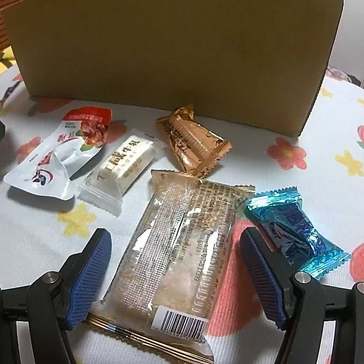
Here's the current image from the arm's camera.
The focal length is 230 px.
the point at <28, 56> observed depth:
17 centimetres
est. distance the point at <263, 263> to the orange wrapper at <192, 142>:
9 centimetres
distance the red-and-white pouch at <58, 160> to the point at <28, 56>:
14 centimetres
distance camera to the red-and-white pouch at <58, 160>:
13 centimetres
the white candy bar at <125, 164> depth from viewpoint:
13 centimetres
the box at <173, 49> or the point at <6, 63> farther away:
the point at <6, 63>
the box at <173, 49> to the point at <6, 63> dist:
59 centimetres
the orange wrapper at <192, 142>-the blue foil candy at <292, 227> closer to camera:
the blue foil candy
